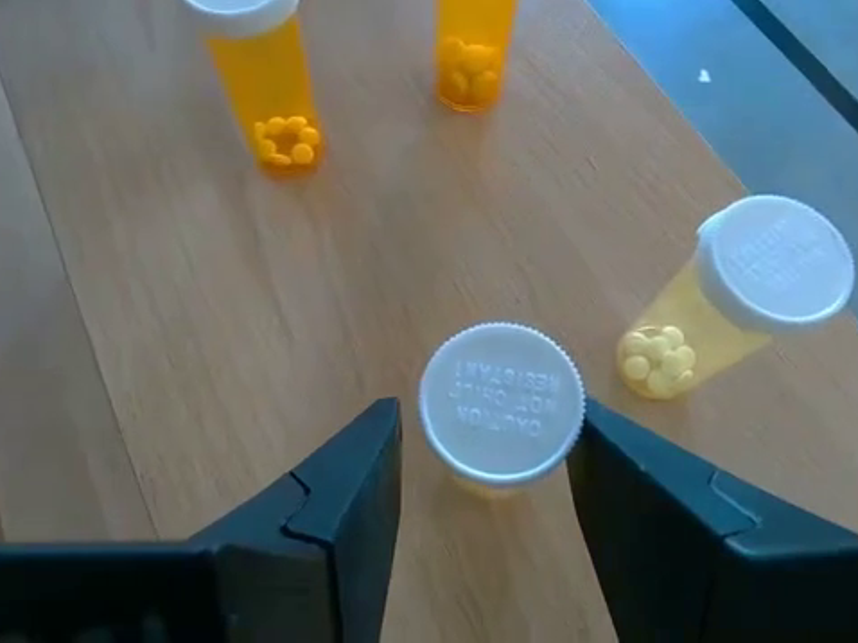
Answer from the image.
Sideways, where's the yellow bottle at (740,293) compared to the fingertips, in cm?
4.2 cm to the right, roughly.
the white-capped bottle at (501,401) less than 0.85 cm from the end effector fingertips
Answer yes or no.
no
